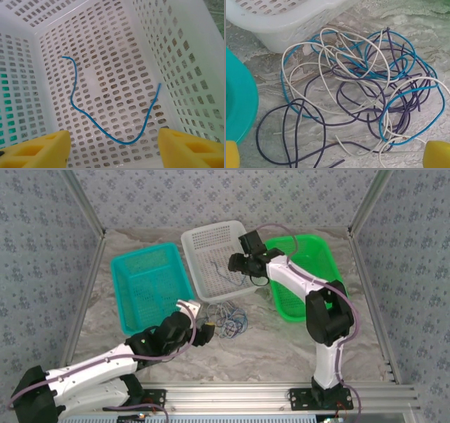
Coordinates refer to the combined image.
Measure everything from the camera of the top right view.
1. In this picture, how far from the camera is the spot at pixel x=338, y=53? In m, please. Just the number.
0.266
2. Guess how far the spot at pixel x=369, y=156 is from the lens. In m, please. Just the number.
0.226
3. What depth does the camera see the spot at pixel x=319, y=126 at? In m, please. Just the number.
0.230
4. What is the distance between the camera and the spot at pixel x=279, y=114? In m, please. Just the number.
0.229
5. Which one is farther, camera-wise: the spot at pixel x=390, y=149 or the spot at pixel x=375, y=61?
spot at pixel x=375, y=61
